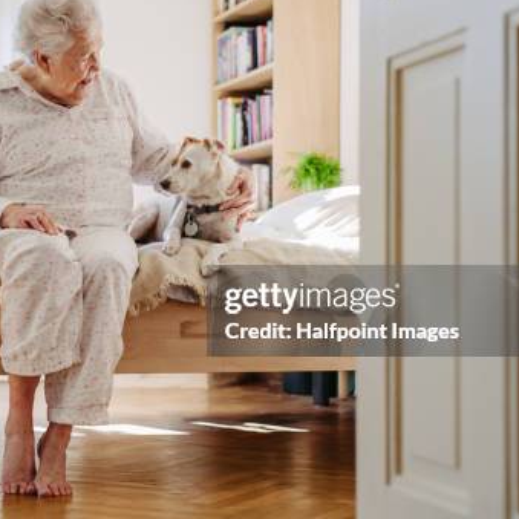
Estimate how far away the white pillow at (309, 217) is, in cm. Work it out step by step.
Edges: (244, 227), (359, 210)
Real size ≈ 36.4 cm
Apparent size = sqrt((359 - 244)^2 + (227 - 210)^2) = 116 px
Focal length ≈ 1150 px
Depth = focal length * real size / apparent size = 1150 * 36.4 / 116 = 360.9 cm
